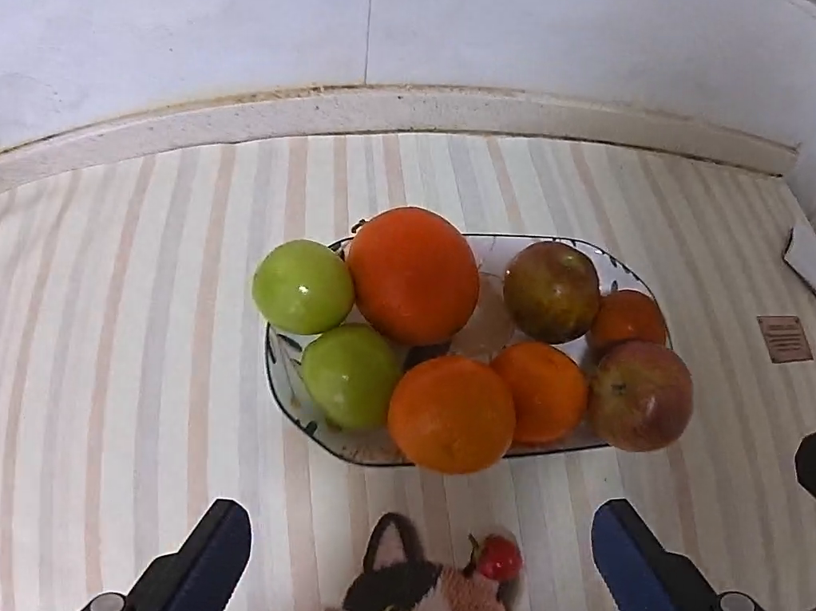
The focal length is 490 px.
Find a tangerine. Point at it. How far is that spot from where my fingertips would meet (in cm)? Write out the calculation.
Where the fingertips would meet: at (417, 496), depth ≈ 13.1 cm
Tangerine: at (538, 390), depth ≈ 26.2 cm
Forward = object depth - fingertip depth = 26.2 - 13.1 = 13.1 cm
Right of the fingertips ≈ 6.6 cm
Down from the fingertips ≈ -2.3 cm
Distance = √(forward² + right² + down²) = √(13.1² + 6.6² + (-2.3)²) = 14.8 cm
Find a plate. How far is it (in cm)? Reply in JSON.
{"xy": [288, 384], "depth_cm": 28.3}
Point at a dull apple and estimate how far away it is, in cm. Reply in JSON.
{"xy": [550, 291], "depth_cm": 28.3}
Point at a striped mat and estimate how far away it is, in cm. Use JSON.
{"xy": [81, 337], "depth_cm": 30.1}
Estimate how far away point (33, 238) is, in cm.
32.7
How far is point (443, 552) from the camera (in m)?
0.277
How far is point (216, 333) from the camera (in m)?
0.315
